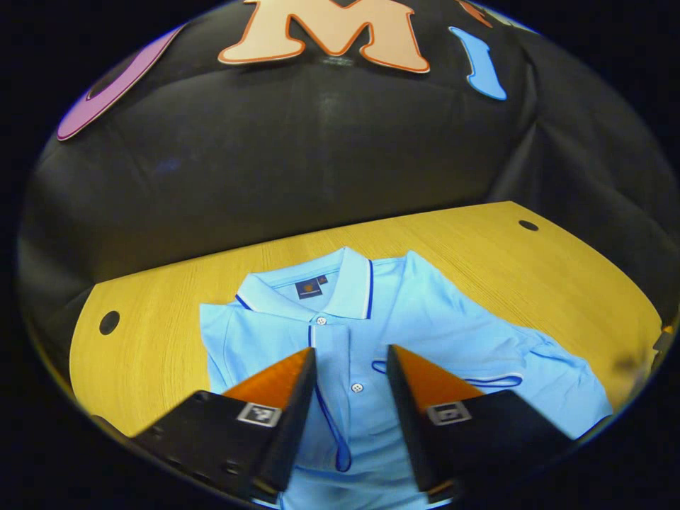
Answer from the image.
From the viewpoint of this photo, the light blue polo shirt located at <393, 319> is twenty-one centimetres away.
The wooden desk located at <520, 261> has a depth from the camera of twenty-six centimetres.
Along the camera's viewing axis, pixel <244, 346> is nineteen centimetres out.
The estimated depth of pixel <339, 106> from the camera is twenty-six centimetres.
